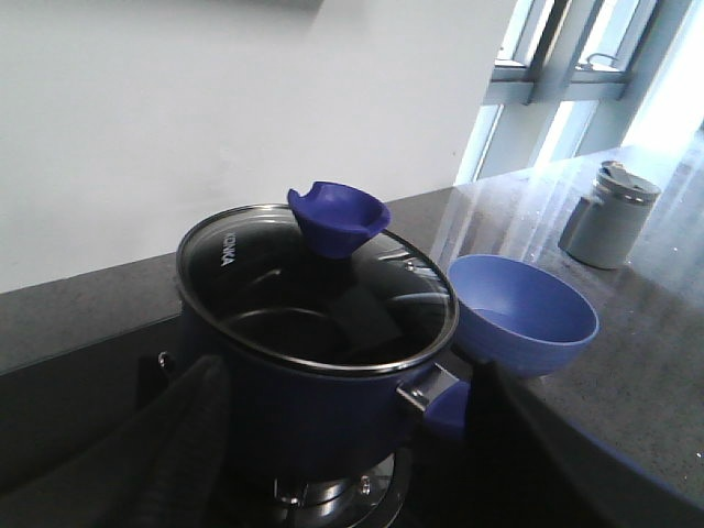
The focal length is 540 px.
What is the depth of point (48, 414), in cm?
37.9
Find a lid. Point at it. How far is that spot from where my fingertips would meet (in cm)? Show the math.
Where the fingertips would meet: pixel (350, 396), depth ~ 11.6 cm
Lid: pixel (228, 266), depth ~ 30.4 cm
Forward = object depth - fingertip depth = 30.4 - 11.6 = 18.8 cm
Right of the fingertips ~ -6.9 cm
Down from the fingertips ~ -1.9 cm
Total distance = sqrt(forward**2 + right**2 + down**2) = sqrt(18.8**2 + (-6.9)**2 + (-1.9)**2) = 20.1 cm
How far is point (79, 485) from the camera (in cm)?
6.7
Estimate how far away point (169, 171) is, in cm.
52.5
